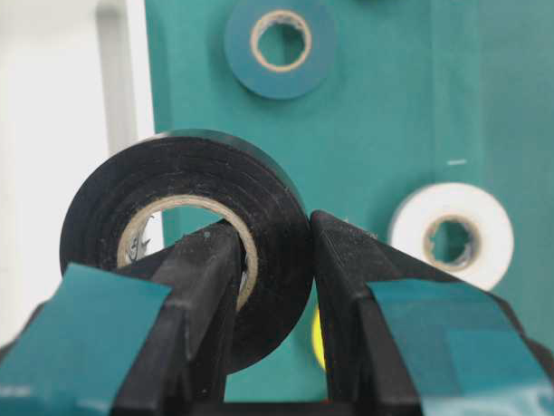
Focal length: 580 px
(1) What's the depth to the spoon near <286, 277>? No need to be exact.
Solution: I don't see the spoon anywhere in the frame.
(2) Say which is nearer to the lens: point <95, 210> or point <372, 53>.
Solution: Point <95, 210> is nearer the lens.
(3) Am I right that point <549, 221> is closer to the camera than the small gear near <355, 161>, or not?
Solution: The camera can't see the small gear from here.
